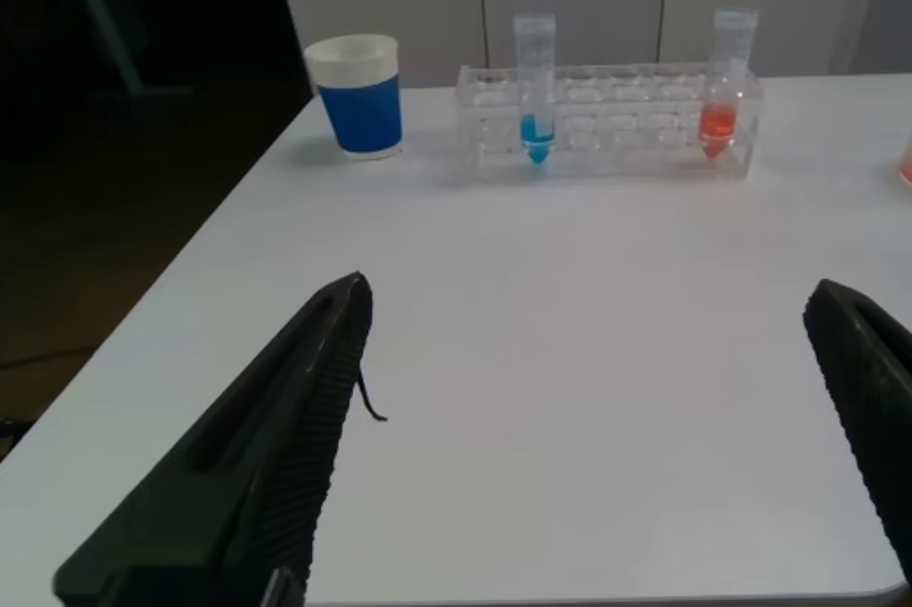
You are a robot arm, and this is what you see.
Does the blue paper cup fit in 30 mm of space side to side? Return a boolean. False
Roughly how long would you say the blue paper cup is in mm? ~107 mm
